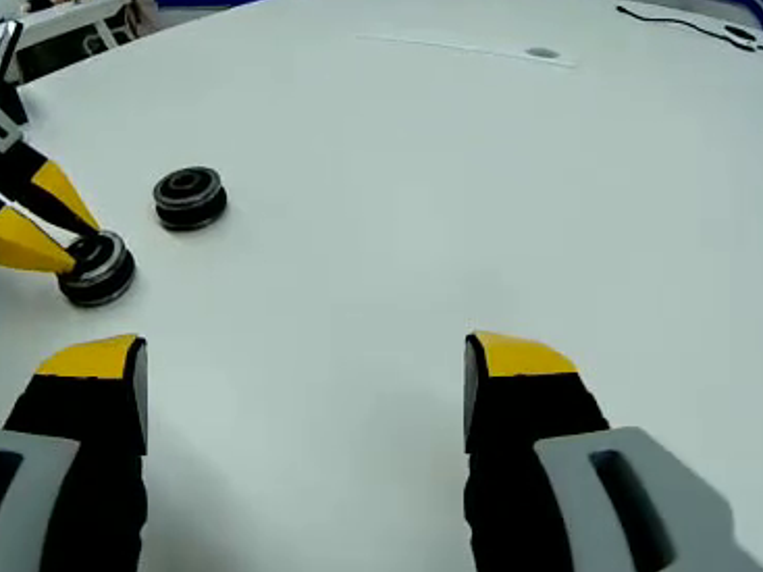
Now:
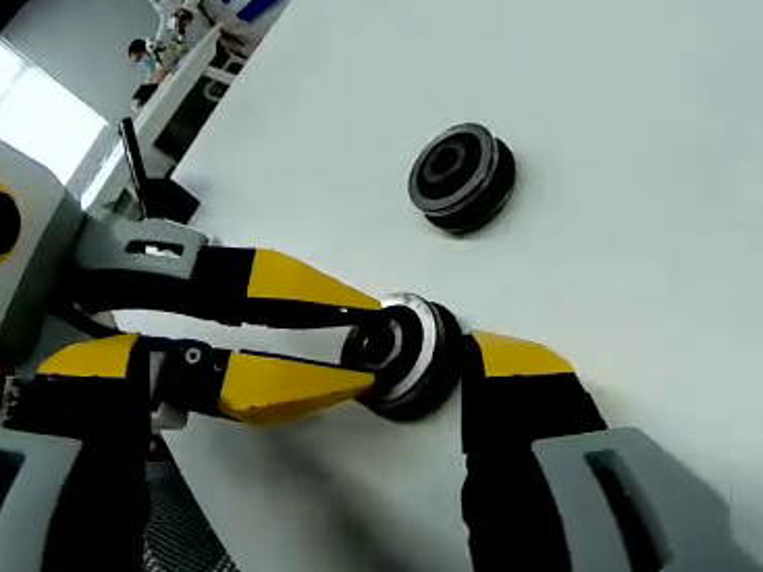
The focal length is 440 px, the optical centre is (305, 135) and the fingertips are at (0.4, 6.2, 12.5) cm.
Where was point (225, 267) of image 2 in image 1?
[25, 159]
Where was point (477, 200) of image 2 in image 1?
[186, 211]
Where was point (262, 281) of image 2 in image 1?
[42, 178]
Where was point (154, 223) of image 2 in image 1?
out of view
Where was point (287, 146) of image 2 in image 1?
[111, 120]
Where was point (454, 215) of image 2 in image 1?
[168, 211]
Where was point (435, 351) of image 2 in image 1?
[112, 267]
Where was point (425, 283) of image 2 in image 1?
[129, 238]
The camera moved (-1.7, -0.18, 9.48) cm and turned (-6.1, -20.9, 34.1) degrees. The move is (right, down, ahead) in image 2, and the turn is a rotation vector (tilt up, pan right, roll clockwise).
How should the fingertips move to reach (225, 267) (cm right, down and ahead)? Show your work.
Same point in image 1: (25, 159)
Lens distortion: too large to triangulate
Depth ≈ 15.2 cm
Right of the camera ≈ -2.9 cm
Down from the camera ≈ 4.8 cm
From the fingertips = (right, down, depth) − fingertips = (-2.9, 4.8, 15.2) − (0.4, 6.2, 12.5) = (-3.3, -1.4, 2.7) cm
Would closing now pinch that exact spot? no
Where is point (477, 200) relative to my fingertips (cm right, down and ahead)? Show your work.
Same point in image 1: (186, 211)
Lens distortion: too large to triangulate
Depth ≈ 14.9 cm
Right of the camera ≈ 6.2 cm
Down from the camera ≈ 2.4 cm
From the fingertips = (right, down, depth) − fingertips = (6.2, 2.4, 14.9) − (0.4, 6.2, 12.5) = (5.8, -3.8, 2.4) cm
Would closing now pinch that exact spot? no
